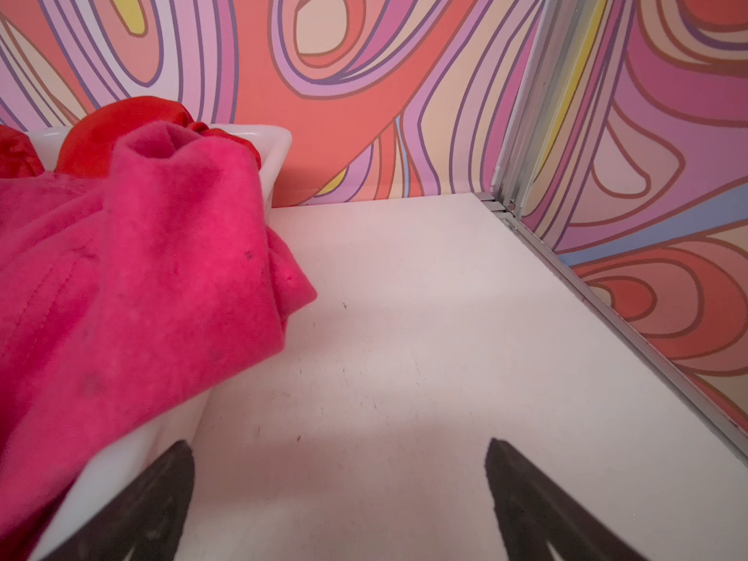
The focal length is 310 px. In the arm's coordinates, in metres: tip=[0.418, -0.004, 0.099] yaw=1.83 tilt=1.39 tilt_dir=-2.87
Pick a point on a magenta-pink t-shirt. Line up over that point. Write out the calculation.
Magenta-pink t-shirt: pixel (75, 292)
Spot straight below the gripper: (341, 551)
Offset right in the image ≈ -0.106 m
Offset up in the image ≈ 0.054 m
Image right, in the arm's axes = (cos(yaw), sin(yaw)) = (cos(1.83), sin(1.83)) = (-0.256, 0.967)
Image up, in the arm's axes = (-sin(yaw), cos(yaw)) = (-0.967, -0.256)
Move = offset right * image right + offset up * image up = -0.106 * (-0.256, 0.967) + 0.054 * (-0.967, -0.256) = (-0.025, -0.116) m
Target = tip + move = (0.418, -0.004) + (-0.025, -0.116) = (0.393, -0.120) m
Length of the move = sqrt((-0.025)^2 + (-0.116)^2) = 0.119 m
Lined up before moving (within 0.02 m)? 0.119 >= 0.02, so no
